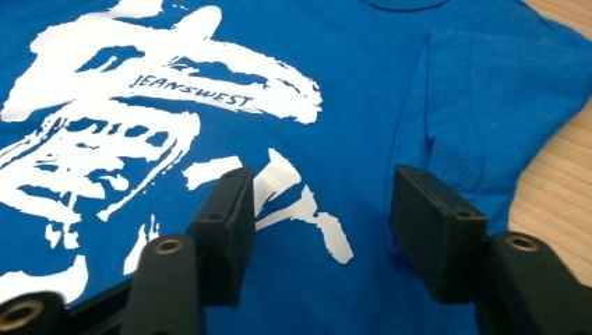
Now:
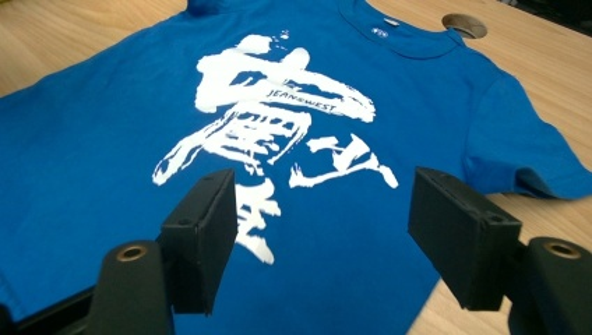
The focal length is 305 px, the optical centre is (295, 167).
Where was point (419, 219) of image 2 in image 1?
on the gripper
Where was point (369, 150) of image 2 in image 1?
moved
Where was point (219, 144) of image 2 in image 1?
moved
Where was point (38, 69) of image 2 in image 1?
out of view
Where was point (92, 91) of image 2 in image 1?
out of view
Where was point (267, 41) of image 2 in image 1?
out of view
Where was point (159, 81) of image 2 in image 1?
out of view
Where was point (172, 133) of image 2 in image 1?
out of view
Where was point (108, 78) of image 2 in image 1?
out of view
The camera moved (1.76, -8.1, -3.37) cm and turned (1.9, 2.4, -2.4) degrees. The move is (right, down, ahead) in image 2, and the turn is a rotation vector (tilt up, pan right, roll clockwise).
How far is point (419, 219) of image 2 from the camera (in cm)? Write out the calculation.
In image 1: it moves with the camera, so can't triangulate
Depth ≈ 9.5 cm
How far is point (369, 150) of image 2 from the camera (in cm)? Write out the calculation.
In image 1: it moved, so can't triangulate
Depth ≈ 22.5 cm
